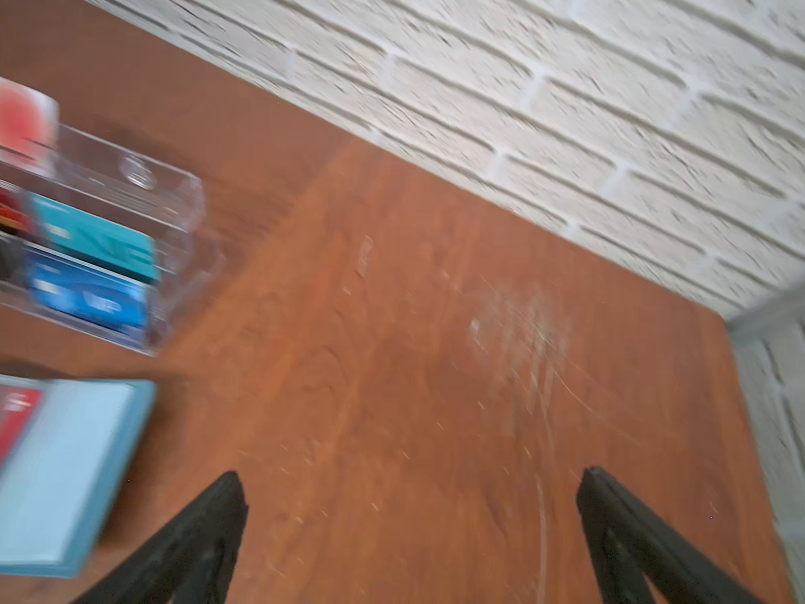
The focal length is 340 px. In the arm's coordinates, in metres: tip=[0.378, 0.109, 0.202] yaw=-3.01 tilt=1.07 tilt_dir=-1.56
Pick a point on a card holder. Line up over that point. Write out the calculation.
Card holder: pixel (63, 459)
Where the gripper would land: (350, 520)
Error right in the picture: about -0.183 m
Error up in the picture: about 0.028 m
Picture right, in the arm's axes = (cos(yaw), sin(yaw)) = (cos(-3.01), sin(-3.01)) = (-0.991, -0.131)
Picture up, in the arm's axes = (-sin(yaw), cos(yaw)) = (0.131, -0.991)
Move = error right * picture right + error up * picture up = -0.183 * (-0.991, -0.131) + 0.028 * (0.131, -0.991) = (0.185, -0.004) m
Goal = tip + move = (0.378, 0.109) + (0.185, -0.004) = (0.563, 0.105) m
Length of the move = sqrt(0.185^2 + (-0.004)^2) = 0.185 m
Lined up to begin with (within 0.02 m)? 0.185 >= 0.02, so no
